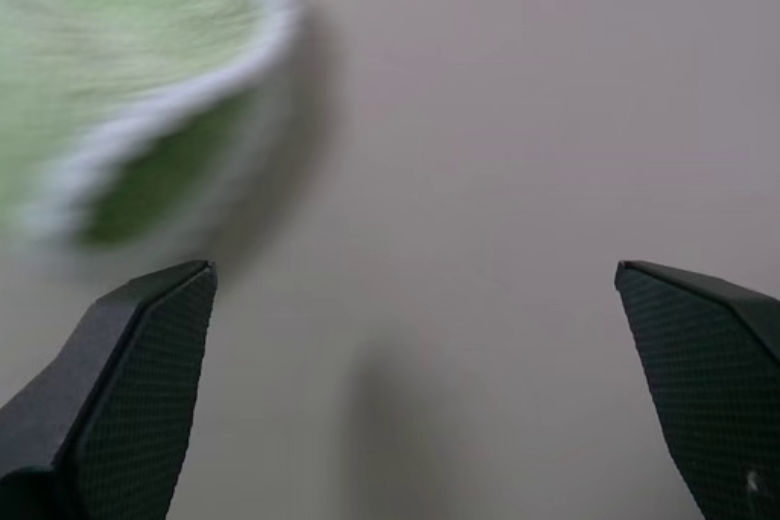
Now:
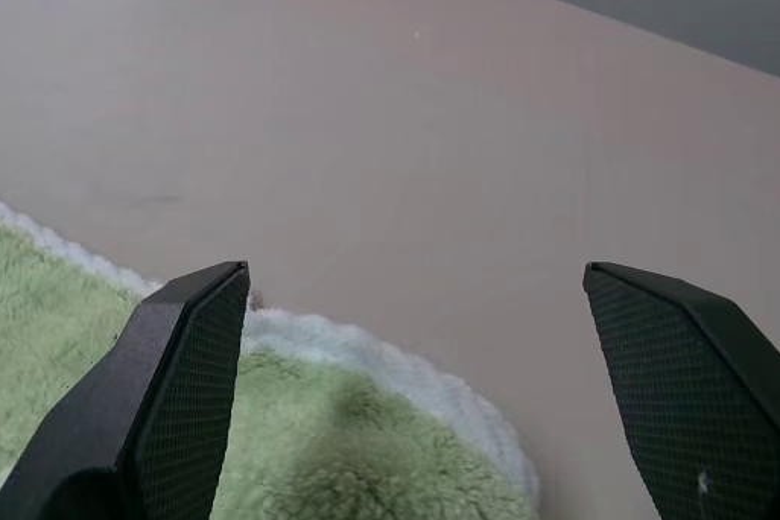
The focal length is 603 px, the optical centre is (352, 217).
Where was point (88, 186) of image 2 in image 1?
out of view
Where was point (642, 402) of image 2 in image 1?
on the gripper
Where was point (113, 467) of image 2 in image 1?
on the gripper
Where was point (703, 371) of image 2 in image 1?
on the gripper
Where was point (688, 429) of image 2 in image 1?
on the gripper
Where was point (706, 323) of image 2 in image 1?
on the gripper
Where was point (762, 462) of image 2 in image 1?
on the gripper
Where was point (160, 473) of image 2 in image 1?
on the gripper
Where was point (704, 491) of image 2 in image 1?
on the gripper
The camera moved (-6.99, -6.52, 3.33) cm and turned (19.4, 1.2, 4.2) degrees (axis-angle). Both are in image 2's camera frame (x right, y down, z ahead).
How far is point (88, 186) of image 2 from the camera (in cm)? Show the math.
Match in image 1: out of view, so can't triangulate
Estimated depth ≈ 22.3 cm
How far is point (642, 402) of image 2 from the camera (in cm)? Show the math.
Match in image 1: it moves with the camera, so can't triangulate
Estimated depth ≈ 8.4 cm
